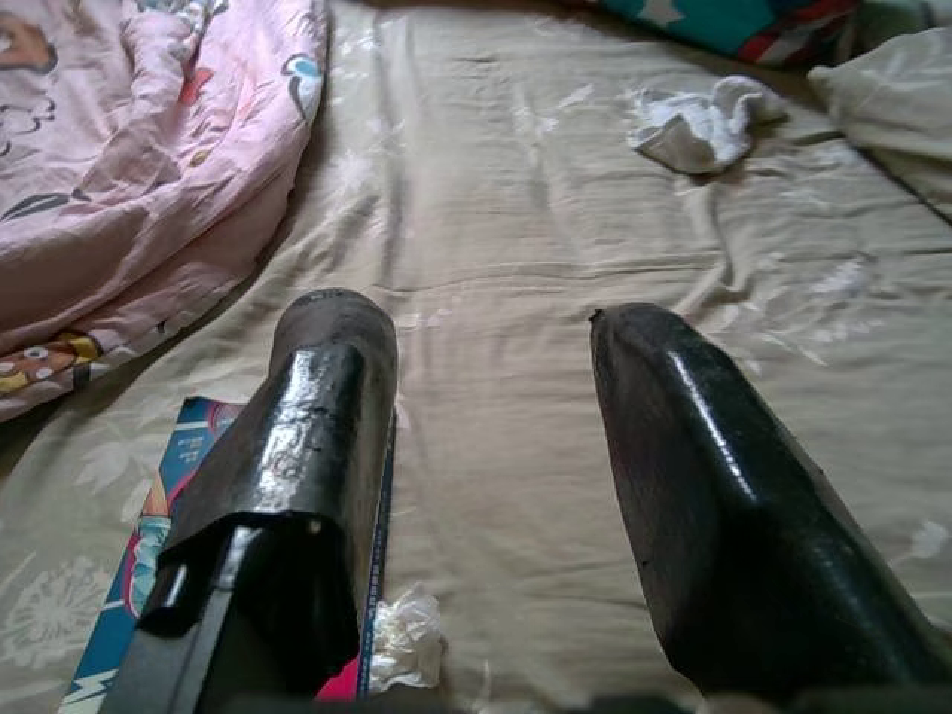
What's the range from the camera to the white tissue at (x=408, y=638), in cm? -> Depth: 31.9 centimetres.
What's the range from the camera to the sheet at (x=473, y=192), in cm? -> Depth: 61.1 centimetres.
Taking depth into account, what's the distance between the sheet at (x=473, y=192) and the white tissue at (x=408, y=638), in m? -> That's roughly 0.431 metres.
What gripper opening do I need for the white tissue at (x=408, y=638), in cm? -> Best guess: 3.6 centimetres.
